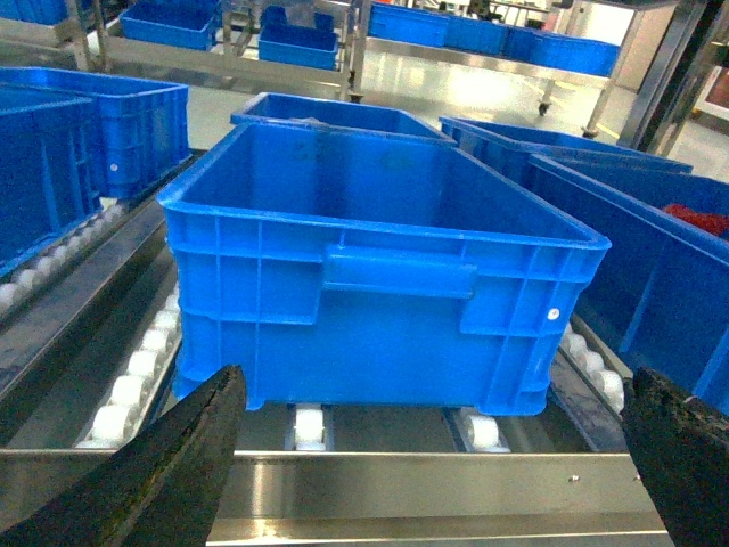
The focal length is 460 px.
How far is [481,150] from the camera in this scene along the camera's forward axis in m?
0.918

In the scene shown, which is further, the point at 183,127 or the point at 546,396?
the point at 183,127

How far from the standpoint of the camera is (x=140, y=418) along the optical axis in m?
0.368

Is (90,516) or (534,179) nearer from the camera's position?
(90,516)

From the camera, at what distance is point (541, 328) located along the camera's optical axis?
36.2 cm

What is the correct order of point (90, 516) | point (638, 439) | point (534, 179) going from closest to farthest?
point (90, 516) → point (638, 439) → point (534, 179)

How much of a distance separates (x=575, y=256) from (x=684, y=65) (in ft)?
3.144

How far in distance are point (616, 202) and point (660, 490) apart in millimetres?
558

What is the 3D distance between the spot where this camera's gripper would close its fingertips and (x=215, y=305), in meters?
0.254

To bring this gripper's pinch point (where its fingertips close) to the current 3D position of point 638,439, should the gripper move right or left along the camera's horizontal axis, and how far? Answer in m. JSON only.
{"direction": "right", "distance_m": 0.046}

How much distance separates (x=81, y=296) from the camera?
1.551 feet

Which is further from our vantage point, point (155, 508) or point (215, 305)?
point (215, 305)

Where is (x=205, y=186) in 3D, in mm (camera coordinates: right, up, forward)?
(-141, 82, 385)

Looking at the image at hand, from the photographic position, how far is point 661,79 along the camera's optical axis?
101.9 centimetres

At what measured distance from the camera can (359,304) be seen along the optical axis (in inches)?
13.08

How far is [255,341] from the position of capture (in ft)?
1.119

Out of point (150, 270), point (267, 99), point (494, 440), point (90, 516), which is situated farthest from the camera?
point (267, 99)

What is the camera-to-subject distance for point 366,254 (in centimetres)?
30.5

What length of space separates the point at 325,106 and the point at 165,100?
0.319 m

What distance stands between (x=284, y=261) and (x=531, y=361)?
0.217m

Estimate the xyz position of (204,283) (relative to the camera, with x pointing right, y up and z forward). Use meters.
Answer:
(-0.116, 0.000, 0.316)

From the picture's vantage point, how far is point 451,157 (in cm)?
69.6

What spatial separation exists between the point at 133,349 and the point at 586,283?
429 millimetres

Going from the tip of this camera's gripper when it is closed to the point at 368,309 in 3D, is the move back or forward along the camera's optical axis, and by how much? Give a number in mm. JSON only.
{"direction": "forward", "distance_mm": 235}

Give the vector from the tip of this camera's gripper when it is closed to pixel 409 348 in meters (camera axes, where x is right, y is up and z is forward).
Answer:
(0.021, -0.029, 0.258)

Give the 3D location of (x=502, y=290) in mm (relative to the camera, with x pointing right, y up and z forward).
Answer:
(99, -6, 344)

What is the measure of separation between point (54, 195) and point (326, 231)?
462mm
